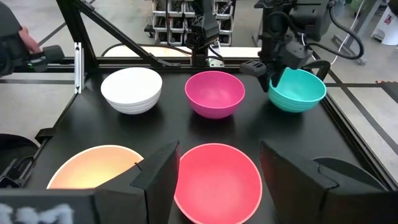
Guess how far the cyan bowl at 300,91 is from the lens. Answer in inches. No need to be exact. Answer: about 22 inches
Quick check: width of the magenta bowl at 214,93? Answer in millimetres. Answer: about 144 millimetres
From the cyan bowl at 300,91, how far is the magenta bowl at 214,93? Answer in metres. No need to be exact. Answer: about 0.24 metres
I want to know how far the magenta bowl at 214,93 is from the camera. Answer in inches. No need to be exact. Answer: about 22 inches
